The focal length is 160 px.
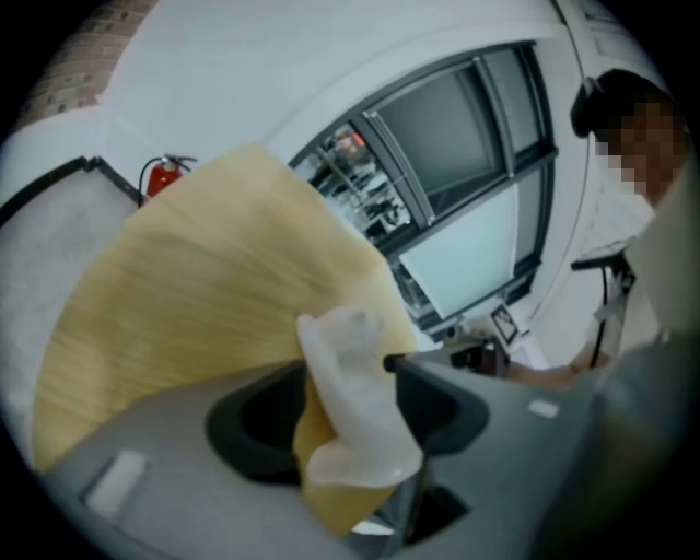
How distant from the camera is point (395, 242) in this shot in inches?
49.21

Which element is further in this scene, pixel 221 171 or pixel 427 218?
pixel 427 218

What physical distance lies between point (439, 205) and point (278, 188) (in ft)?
4.07

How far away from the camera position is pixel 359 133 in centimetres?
67.6

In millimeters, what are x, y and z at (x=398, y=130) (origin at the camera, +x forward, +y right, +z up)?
(842, 315, 987)

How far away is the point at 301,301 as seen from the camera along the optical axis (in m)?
0.17

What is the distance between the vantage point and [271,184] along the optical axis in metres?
0.23

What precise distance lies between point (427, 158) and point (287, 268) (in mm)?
1323

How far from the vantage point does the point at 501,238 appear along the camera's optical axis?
124.9 centimetres

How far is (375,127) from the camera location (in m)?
0.65

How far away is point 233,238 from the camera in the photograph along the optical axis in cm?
13.1

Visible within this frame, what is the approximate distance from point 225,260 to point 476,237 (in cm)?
170.4

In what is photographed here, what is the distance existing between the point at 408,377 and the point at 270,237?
0.607ft

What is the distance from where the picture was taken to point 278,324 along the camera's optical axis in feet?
0.44

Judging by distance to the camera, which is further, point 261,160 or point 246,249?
point 261,160

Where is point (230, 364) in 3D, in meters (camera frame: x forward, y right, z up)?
(0.087, -0.079, -0.056)

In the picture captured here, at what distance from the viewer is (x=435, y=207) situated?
1111 millimetres

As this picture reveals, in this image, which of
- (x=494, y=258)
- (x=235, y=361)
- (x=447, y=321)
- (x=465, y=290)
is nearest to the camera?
(x=235, y=361)

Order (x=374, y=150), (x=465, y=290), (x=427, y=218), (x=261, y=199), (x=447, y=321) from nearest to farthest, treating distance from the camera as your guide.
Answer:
1. (x=261, y=199)
2. (x=374, y=150)
3. (x=427, y=218)
4. (x=465, y=290)
5. (x=447, y=321)

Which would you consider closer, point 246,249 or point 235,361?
point 235,361

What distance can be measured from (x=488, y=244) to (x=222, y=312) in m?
1.88

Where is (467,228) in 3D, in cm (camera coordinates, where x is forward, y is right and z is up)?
(117.7, 97.4, 43.7)

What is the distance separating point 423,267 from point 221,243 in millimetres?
1562
